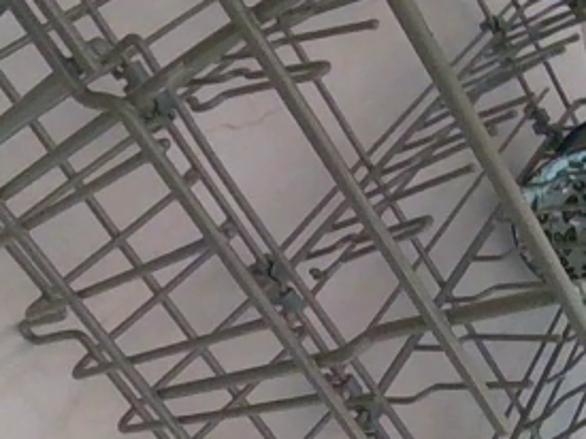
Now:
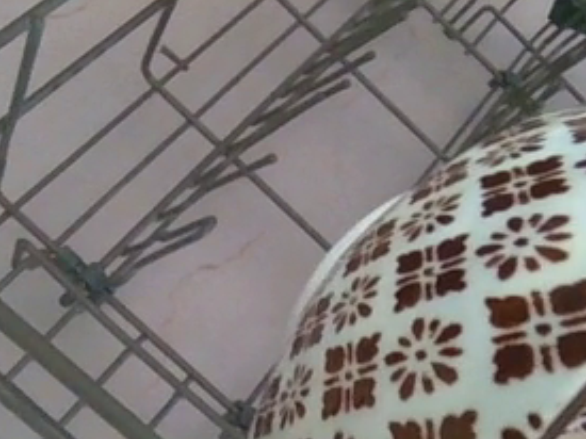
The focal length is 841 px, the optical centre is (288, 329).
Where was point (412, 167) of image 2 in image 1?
[416, 82]
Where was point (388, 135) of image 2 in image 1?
[401, 46]
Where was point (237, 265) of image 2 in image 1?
[264, 130]
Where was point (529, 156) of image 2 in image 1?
moved
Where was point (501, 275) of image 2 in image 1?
moved
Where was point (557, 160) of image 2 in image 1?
moved
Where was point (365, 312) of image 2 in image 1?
moved
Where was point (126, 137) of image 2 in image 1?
out of view
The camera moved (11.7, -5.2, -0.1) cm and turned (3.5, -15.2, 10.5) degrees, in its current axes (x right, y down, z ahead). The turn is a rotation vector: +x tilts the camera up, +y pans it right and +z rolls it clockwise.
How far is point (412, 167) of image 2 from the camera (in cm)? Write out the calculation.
In image 1: (416, 82)
Lens distortion: small
Corrected for the turn = (416, 82) rotated by (-3.5, 15.2, -10.5) degrees = (607, 80)
Shift in x = 607 - 412 = 195 px
Pixels from centre = 607 - 288 = 319 px
Depth = (focal length * move right - pixels from centre * move ahead) / shift = (841 * 11.7 - 319 * (-0.1)) / 195 = (9839.7 - (-31.9)) / 195 = 9871.6 / 195 = 50.6 cm
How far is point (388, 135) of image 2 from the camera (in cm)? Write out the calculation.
In image 1: (401, 46)
Lens distortion: small
Corrected for the turn = (401, 46) rotated by (-3.5, 15.2, -10.5) degrees = (583, 48)
Shift in x = 583 - 388 = 195 px
Pixels from centre = 583 - 288 = 295 px
Depth = (focal length * move right - pixels from centre * move ahead) / shift = (841 * 11.7 - 295 * (-0.1)) / 195 = (9839.7 - (-29.5)) / 195 = 9869.2 / 195 = 50.6 cm
